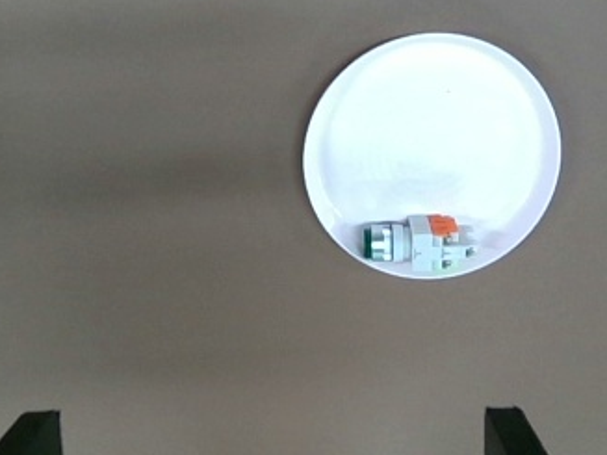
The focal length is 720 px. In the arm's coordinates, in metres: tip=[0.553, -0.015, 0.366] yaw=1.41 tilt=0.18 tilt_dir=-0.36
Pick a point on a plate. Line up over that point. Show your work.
Plate: at (435, 125)
Going straight down, the gripper lands at: (317, 101)
Gap right in the image ≈ 0.085 m
Gap up in the image ≈ -0.022 m
Image right, in the arm's axes = (cos(yaw), sin(yaw)) = (cos(1.41), sin(1.41)) = (0.160, 0.987)
Image up, in the arm's axes = (-sin(yaw), cos(yaw)) = (-0.987, 0.160)
Move = gap right × image right + gap up × image up = 0.085 × (0.160, 0.987) + (-0.022) × (-0.987, 0.160) = (0.035, 0.080) m
New position = tip + move = (0.553, -0.015) + (0.035, 0.080) = (0.588, 0.065) m
Distance to move = √(0.035² + 0.080²) = 0.087 m
Lined up before the move (within 0.02 m)? 0.087 ≥ 0.02, so no
